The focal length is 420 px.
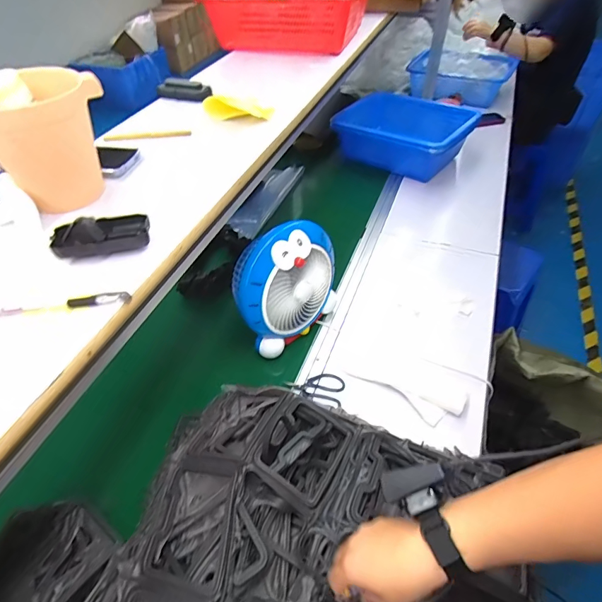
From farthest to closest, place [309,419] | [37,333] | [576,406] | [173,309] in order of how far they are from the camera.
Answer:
[576,406] > [173,309] > [309,419] > [37,333]

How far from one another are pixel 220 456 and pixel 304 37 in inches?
36.58

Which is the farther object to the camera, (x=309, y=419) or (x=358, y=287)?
(x=358, y=287)

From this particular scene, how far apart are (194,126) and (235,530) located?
0.634m

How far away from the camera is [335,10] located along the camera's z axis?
90.8 cm

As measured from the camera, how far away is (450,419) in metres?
0.733

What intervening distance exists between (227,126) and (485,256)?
26.50 inches

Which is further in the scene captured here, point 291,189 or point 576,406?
point 291,189

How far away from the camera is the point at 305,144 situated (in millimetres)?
1424

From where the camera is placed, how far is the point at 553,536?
36.1 cm

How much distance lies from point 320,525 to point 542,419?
0.908 m

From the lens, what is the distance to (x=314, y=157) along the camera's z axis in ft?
4.724

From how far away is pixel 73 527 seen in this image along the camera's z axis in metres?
0.577

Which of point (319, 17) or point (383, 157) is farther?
point (383, 157)

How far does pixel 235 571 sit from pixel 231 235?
74.9 centimetres

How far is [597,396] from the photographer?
3.372ft

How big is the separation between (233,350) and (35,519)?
1.547 ft

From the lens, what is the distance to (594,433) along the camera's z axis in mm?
992

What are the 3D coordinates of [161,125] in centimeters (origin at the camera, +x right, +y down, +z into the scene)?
(-25.9, -32.4, 77.9)

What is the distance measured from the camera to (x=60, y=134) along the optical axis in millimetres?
518

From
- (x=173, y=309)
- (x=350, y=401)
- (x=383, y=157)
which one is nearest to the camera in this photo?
(x=350, y=401)

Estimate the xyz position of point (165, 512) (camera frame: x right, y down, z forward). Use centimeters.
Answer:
(-17.8, 27.8, 53.7)

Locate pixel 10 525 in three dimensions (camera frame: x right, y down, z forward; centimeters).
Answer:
(-41.6, 32.2, 57.9)
